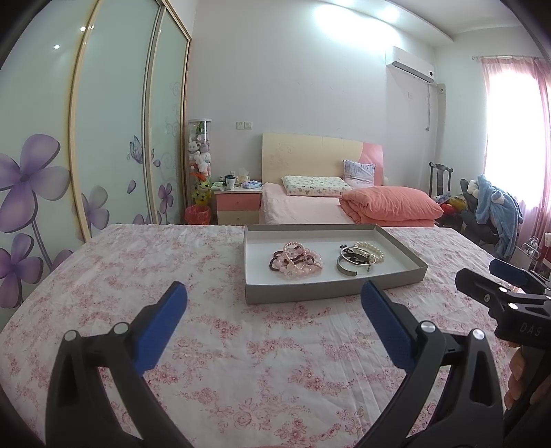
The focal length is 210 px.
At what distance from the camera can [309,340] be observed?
0.225 meters

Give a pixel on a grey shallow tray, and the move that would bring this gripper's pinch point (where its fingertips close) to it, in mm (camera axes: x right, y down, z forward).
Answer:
(330, 287), offset (80, 55, 155)

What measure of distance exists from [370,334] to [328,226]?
11.49 inches

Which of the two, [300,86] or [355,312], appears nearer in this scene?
[355,312]

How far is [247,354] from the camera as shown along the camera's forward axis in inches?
8.05

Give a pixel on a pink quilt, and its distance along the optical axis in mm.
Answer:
(389,204), 1236 mm

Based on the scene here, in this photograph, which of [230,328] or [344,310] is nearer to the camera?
[230,328]

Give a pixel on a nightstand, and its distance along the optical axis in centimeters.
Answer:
(237, 203), 207.2 centimeters

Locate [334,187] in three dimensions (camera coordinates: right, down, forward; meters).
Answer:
(0.570, -0.354, 1.954)

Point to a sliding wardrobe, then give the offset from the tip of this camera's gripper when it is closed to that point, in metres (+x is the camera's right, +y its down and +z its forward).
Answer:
[103,138], offset (-0.923, -0.501, 0.655)

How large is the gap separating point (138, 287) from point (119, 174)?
43.34 inches

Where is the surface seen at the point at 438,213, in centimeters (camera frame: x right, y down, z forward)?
(121.8, -8.3, 122.6)

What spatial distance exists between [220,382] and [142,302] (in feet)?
0.573

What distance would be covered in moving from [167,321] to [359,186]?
231.3cm

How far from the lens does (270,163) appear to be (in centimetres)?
222.8

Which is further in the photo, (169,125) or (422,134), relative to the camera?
(422,134)

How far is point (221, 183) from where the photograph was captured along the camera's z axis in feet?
6.963

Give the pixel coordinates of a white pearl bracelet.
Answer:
[370, 248]

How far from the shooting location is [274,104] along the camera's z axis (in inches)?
81.00

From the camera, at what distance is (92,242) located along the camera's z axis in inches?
15.50

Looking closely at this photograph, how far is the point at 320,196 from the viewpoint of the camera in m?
1.951

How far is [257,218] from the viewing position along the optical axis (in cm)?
213.8
